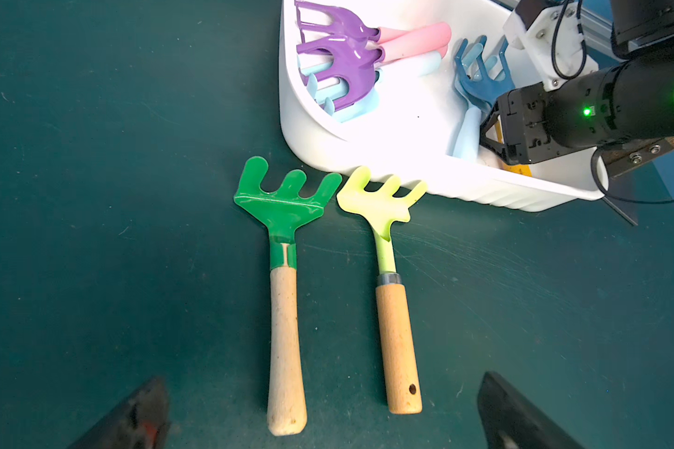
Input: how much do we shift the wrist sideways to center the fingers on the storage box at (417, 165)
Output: Right: 7.1cm.
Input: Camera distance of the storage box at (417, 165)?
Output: 24.0cm.
